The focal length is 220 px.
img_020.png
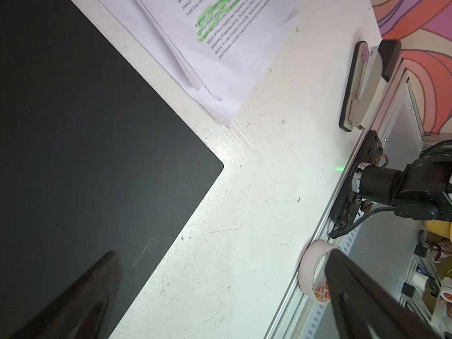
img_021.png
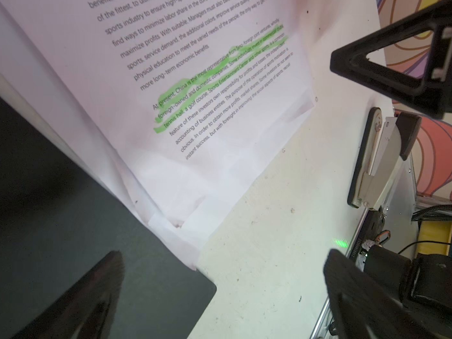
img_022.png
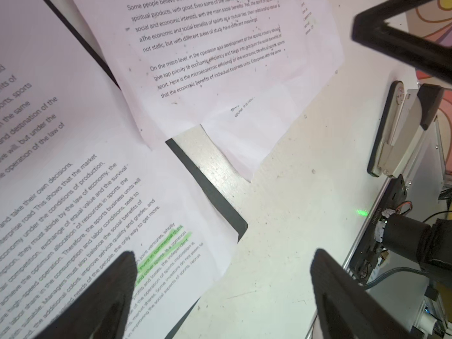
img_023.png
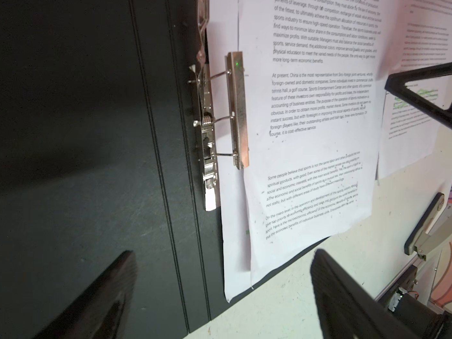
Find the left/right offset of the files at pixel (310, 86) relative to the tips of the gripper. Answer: 0.084 meters right.
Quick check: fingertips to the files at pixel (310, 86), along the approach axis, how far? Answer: 0.134 meters.
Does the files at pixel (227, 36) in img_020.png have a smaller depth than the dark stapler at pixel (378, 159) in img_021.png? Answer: Yes.
